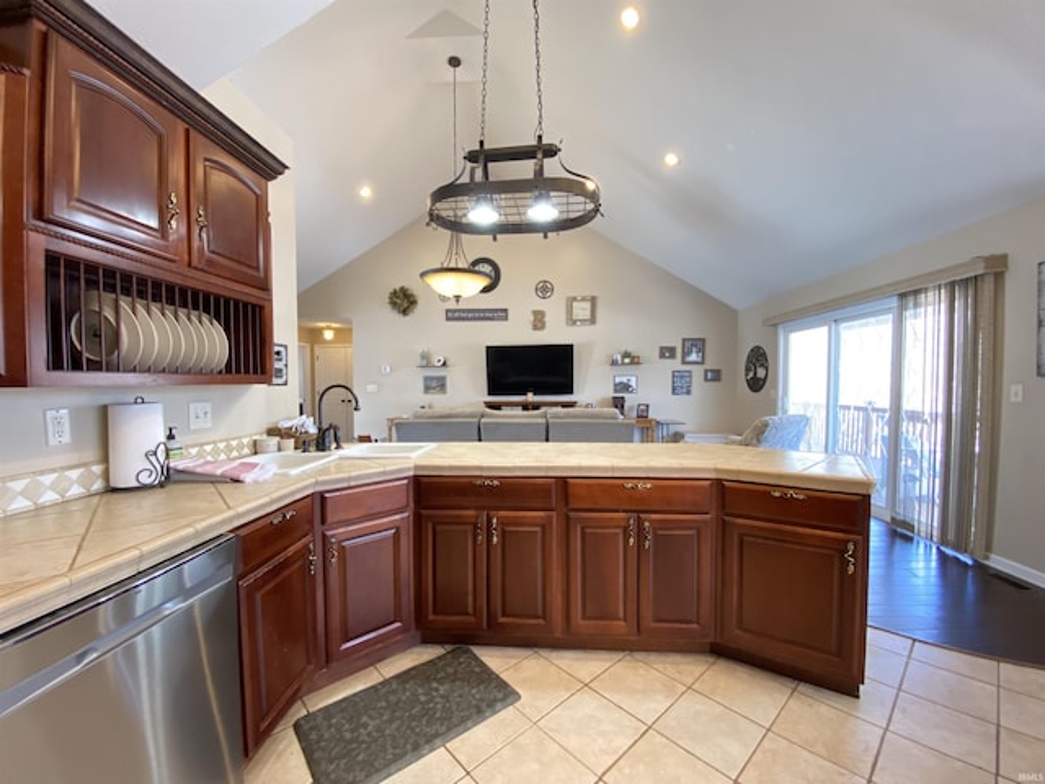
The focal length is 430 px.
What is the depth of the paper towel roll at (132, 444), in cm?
153.1
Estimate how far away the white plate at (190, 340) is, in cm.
163.8
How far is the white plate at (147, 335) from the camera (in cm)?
145.6
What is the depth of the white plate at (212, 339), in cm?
177.1
